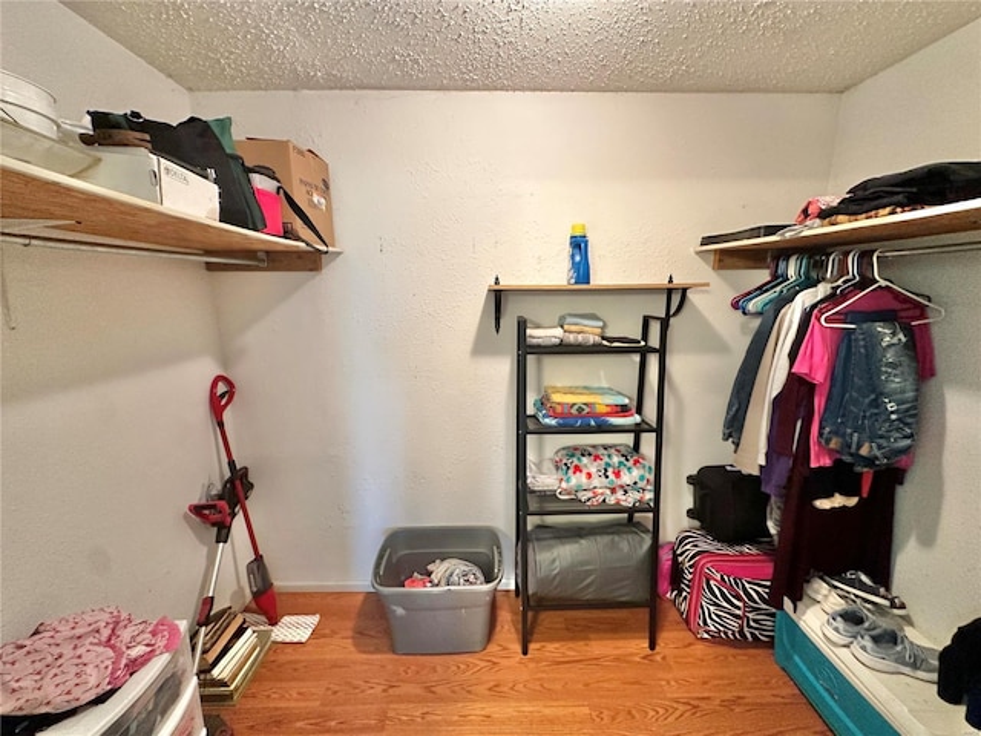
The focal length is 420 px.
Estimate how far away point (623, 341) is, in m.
1.677
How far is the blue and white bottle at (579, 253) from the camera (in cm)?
168.8
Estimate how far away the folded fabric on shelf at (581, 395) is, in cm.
170.7
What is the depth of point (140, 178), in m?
0.880
